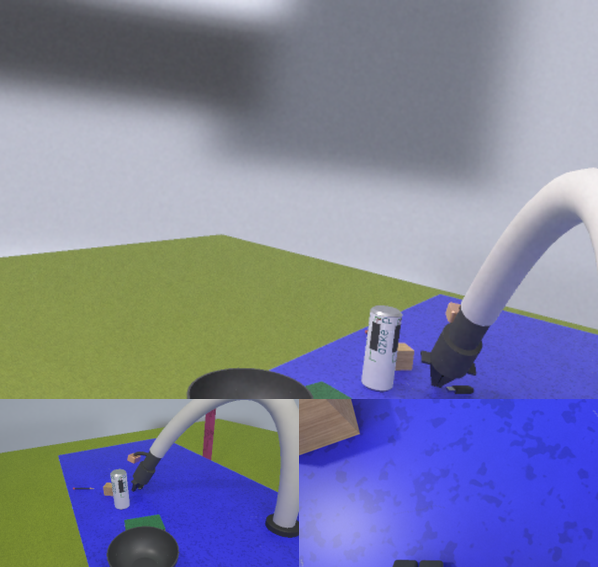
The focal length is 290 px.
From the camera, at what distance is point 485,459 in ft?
0.41

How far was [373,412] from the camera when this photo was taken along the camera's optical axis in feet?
0.44

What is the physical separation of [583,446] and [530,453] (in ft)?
0.07

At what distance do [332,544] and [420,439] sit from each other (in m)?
0.06

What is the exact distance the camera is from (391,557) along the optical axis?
0.12 m

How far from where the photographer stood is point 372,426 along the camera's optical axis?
13.4 cm

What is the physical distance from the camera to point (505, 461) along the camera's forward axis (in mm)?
122

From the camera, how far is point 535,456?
12.1 cm

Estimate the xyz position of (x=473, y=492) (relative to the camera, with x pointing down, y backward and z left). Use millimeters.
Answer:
(4, -120, -11)

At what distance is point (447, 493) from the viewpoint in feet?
0.40

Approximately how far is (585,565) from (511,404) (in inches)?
2.87

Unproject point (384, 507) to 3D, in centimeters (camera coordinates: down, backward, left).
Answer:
(1.1, -12.3, 2.7)

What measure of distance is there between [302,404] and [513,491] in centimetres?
8.6

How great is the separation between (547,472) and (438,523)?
0.05 metres

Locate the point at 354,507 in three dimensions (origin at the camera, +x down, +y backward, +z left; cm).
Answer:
(1.1, -12.5, 4.0)

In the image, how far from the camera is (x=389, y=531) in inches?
4.73

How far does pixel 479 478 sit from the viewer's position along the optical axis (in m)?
0.12
